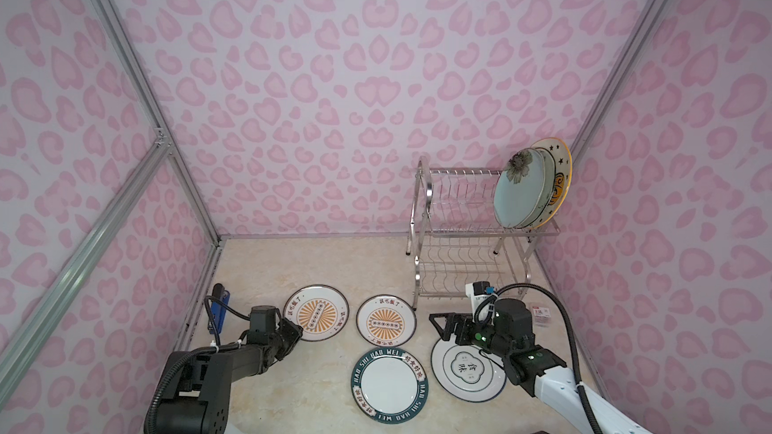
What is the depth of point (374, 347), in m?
0.937
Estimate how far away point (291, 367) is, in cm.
93.0
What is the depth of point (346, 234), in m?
1.248
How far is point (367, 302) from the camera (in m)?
1.030
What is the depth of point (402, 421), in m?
0.805
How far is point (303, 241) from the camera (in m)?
1.230
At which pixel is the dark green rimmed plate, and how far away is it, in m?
(388, 386), 0.868 m
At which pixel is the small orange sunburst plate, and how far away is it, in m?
(388, 320), 0.998 m
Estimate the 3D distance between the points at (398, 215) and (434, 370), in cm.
56.6
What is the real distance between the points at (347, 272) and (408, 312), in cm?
25.1
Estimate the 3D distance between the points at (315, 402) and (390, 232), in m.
0.666
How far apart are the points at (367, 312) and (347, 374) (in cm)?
20.0
